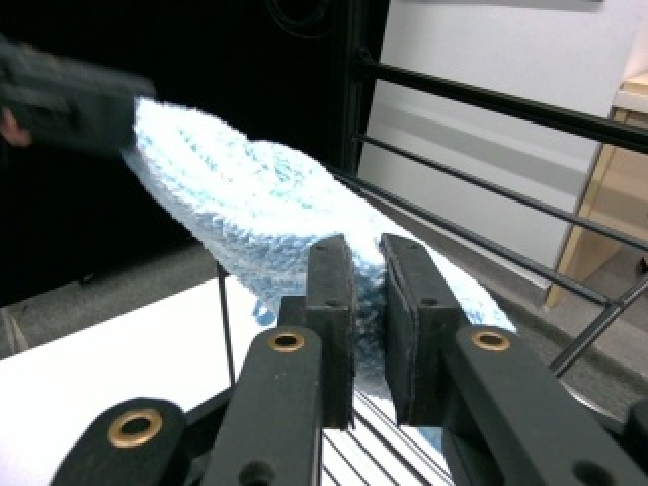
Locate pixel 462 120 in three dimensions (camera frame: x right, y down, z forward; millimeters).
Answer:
(463, -410, 1466)

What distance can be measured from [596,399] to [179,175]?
1.344 metres

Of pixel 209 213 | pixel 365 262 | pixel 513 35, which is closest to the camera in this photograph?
pixel 365 262

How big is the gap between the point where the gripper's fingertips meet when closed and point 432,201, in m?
1.626

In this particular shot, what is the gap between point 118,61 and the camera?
1115mm

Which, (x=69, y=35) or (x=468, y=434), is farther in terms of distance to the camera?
(x=69, y=35)

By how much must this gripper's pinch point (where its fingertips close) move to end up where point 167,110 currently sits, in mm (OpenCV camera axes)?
(-70, -60, 57)

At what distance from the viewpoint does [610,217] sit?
48.86 inches

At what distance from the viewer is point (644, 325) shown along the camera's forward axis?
139.9cm

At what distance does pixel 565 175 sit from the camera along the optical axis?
1264 mm

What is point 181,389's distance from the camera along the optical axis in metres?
0.432

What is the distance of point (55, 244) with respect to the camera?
1.307 m

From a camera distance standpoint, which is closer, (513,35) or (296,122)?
(513,35)

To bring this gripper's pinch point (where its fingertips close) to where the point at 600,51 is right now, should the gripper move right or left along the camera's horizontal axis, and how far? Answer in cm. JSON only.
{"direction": "right", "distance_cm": 68.1}

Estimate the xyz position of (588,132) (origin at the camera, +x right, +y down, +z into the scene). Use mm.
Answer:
(545, -228, 900)

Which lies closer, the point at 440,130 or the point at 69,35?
the point at 69,35

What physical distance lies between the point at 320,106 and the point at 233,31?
411 millimetres

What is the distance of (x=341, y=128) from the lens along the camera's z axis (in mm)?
1447

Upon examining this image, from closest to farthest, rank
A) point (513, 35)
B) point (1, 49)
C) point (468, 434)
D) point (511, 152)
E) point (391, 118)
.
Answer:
point (468, 434)
point (1, 49)
point (513, 35)
point (511, 152)
point (391, 118)

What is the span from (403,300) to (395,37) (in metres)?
1.652

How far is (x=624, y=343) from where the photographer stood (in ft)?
4.364

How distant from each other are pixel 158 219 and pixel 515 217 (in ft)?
3.907

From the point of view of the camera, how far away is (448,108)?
1.491 m

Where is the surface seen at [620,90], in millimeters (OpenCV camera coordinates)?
(739, -381, 1086)

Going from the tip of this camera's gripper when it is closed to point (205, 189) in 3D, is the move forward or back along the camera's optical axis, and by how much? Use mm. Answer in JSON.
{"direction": "forward", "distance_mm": 36}

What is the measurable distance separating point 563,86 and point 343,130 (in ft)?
2.117

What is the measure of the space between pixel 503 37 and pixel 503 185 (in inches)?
17.43
